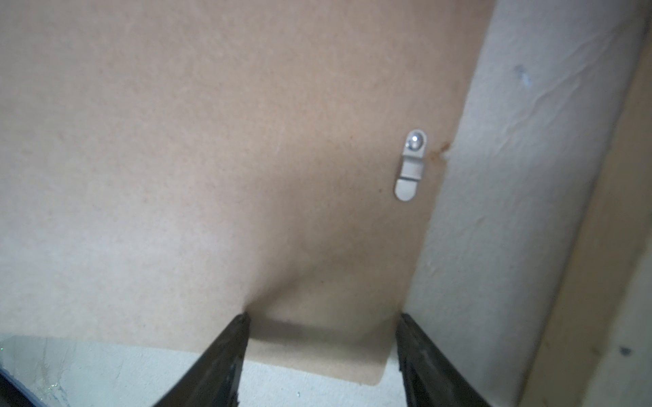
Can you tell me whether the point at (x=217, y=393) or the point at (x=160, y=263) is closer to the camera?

The point at (x=217, y=393).

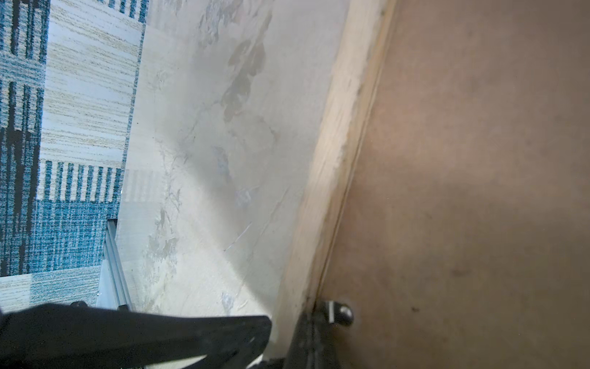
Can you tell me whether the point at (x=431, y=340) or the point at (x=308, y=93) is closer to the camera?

The point at (x=431, y=340).

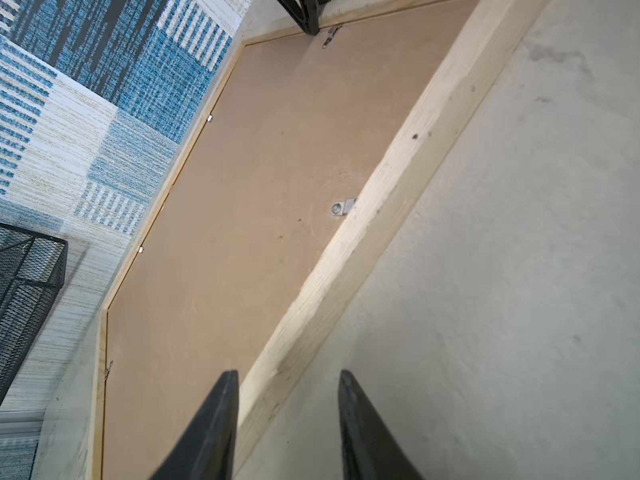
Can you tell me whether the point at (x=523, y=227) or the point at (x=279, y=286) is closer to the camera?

The point at (x=523, y=227).

